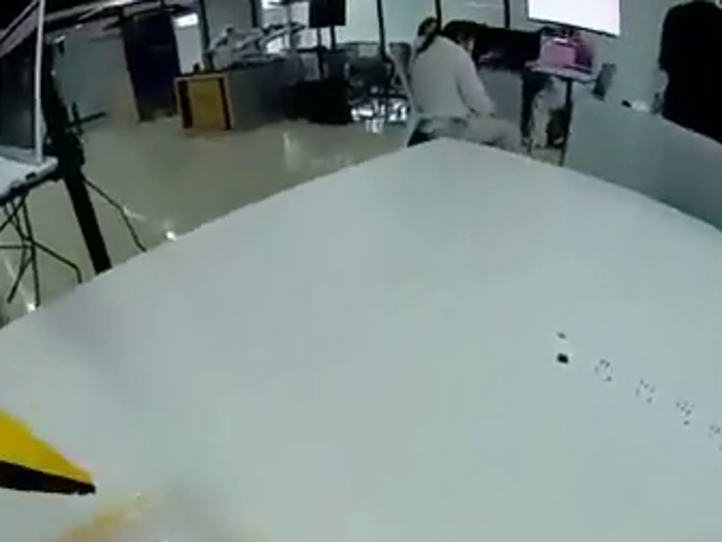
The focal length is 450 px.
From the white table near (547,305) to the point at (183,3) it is 20.0 ft.
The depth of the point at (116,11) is 14.3 ft.
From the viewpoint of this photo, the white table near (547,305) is 1.4 ft away.
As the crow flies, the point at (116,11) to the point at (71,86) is 3.7 ft.
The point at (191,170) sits 10.3 ft from the camera.
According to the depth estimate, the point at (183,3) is 15.7 ft from the camera.
